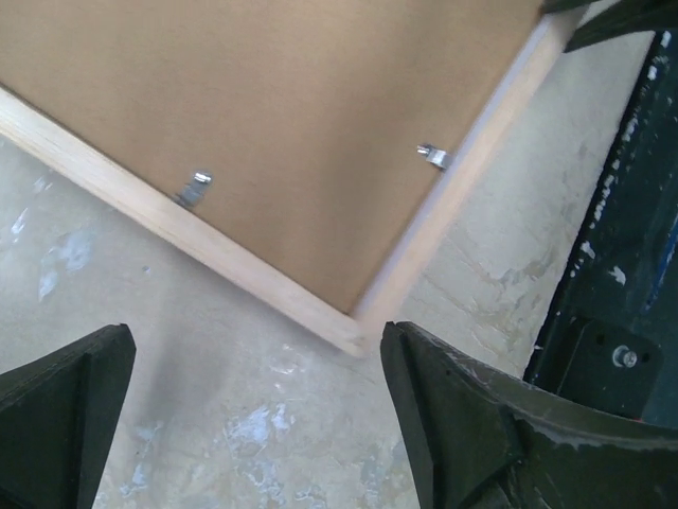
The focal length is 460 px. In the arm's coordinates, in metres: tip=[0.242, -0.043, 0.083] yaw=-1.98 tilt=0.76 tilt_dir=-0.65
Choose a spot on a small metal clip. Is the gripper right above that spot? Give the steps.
Small metal clip: pixel (189, 198)
Spot straight below the gripper: (234, 296)
Gap right in the picture ≈ -0.021 m
Gap up in the picture ≈ 0.045 m
Picture right, in the arm's axes = (cos(yaw), sin(yaw)) = (cos(-1.98), sin(-1.98)) = (-0.398, -0.917)
Picture up, in the arm's axes = (-sin(yaw), cos(yaw)) = (0.917, -0.398)
Move = gap right * picture right + gap up * picture up = -0.021 * (-0.398, -0.917) + 0.045 * (0.917, -0.398) = (0.050, 0.001) m
Target = tip + move = (0.242, -0.043) + (0.050, 0.001) = (0.292, -0.042) m
Length of the move = sqrt(0.050^2 + 0.001^2) = 0.050 m
Lined up (within 0.02 m)? 0.050 >= 0.02, so no
